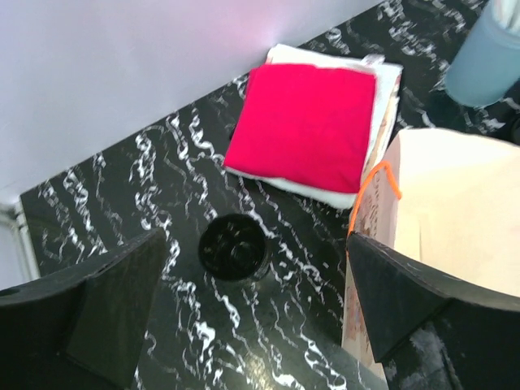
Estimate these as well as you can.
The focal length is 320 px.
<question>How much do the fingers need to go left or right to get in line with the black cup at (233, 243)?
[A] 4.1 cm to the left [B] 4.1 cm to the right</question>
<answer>A</answer>
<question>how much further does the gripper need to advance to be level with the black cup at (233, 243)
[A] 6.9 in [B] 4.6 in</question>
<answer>A</answer>
